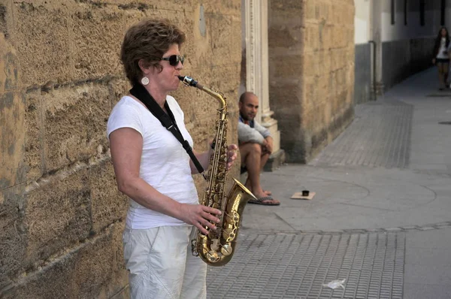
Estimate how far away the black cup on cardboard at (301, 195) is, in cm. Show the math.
Opposite edges: (292, 194), (314, 195)
Physical size ~ 21.4 cm
Size in the image = sqrt((314 - 292)**2 + (195 - 194)**2) = 22 px
Focal length ~ 810 px
Depth = focal length * physical size / size in the image = 810 * 21.4 / 22 = 787.9 cm
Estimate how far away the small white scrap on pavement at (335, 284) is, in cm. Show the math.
Opposite edges: (322, 284), (345, 284)
Physical size ~ 14.5 cm
Size in the image = 345 - 322 = 23 px
Depth = focal length * physical size / size in the image = 810 * 14.5 / 23 = 510.7 cm
